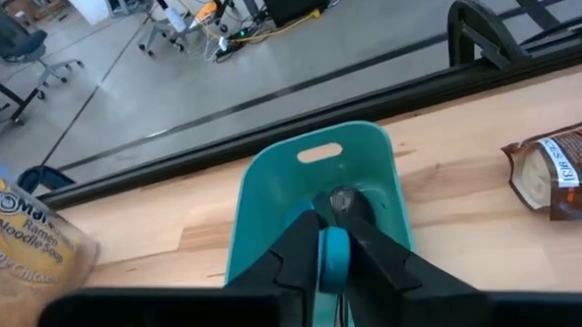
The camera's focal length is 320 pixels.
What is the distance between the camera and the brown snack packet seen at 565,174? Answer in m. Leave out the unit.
0.163
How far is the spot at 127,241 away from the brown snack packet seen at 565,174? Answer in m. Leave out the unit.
0.367
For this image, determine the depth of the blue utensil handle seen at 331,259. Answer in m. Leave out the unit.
0.080
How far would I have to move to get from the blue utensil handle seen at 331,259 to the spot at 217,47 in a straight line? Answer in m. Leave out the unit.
3.069
